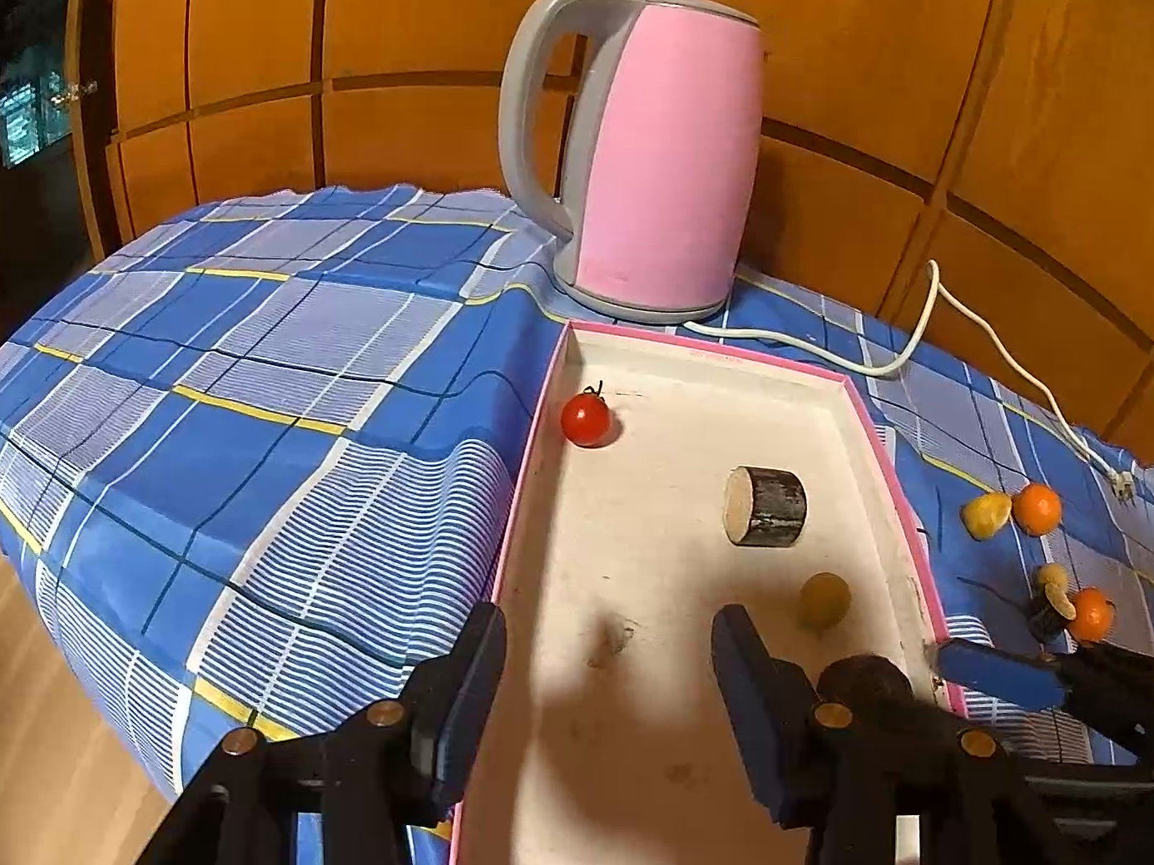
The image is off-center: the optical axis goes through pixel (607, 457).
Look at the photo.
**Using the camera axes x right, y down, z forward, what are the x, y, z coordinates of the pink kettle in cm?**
[2.5, -17.1, 30.6]

